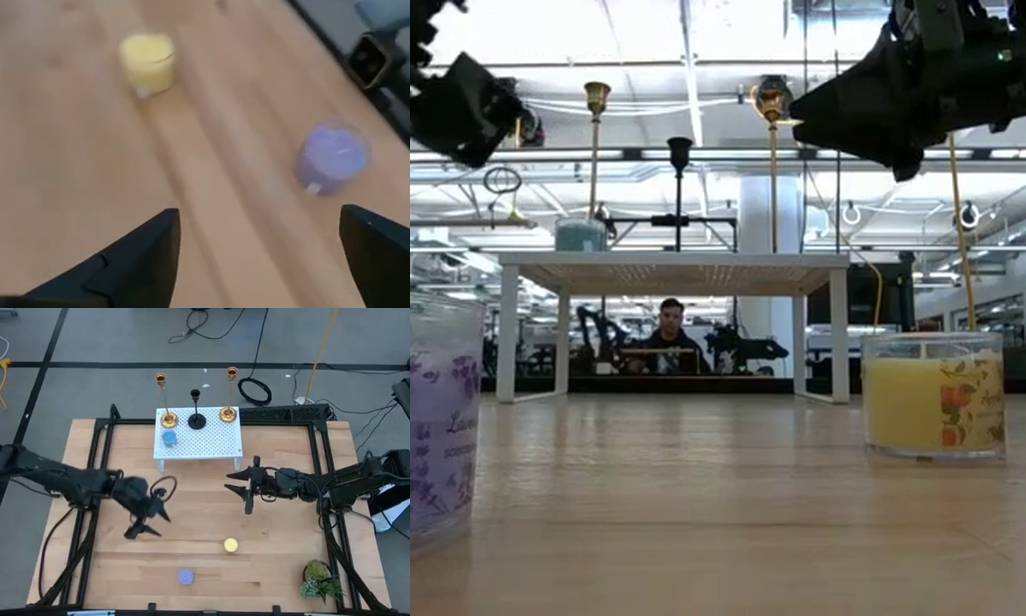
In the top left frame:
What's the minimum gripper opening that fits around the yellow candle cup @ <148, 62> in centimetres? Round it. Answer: Something like 5 centimetres.
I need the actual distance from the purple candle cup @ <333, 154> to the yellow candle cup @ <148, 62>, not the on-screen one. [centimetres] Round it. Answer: Best guess: 17 centimetres.
